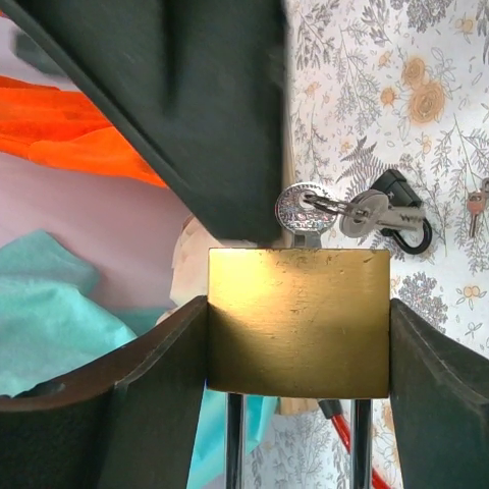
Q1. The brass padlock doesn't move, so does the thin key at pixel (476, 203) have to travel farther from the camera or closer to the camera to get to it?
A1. Closer.

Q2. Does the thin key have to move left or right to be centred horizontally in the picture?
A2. Left.

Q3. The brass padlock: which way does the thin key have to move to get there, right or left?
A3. Left.

